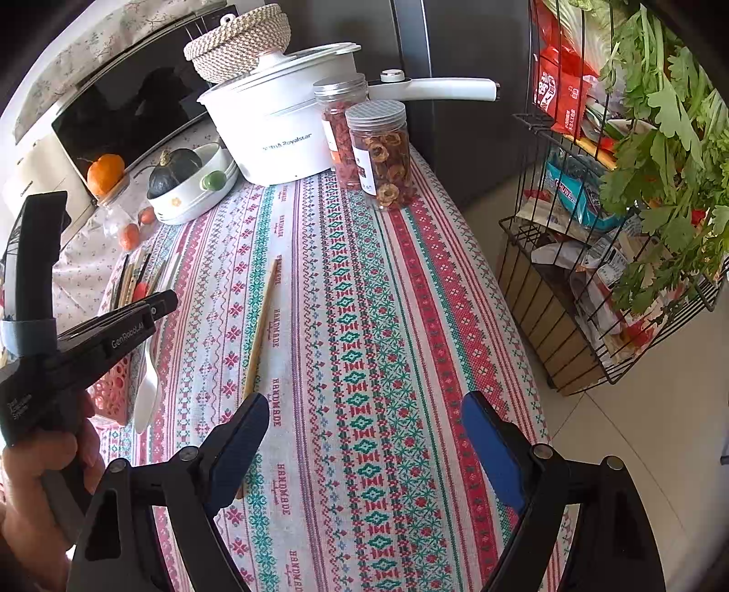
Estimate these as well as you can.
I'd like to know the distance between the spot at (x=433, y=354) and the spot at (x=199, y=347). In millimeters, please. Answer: 226 millimeters
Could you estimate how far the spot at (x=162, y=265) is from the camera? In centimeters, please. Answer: 32.9 centimeters
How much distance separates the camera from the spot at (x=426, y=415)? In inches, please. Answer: 7.3 inches
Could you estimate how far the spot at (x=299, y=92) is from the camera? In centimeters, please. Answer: 23.3 centimeters
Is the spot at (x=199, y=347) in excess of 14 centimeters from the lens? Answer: yes
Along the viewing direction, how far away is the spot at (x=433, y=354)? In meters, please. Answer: 0.208 meters
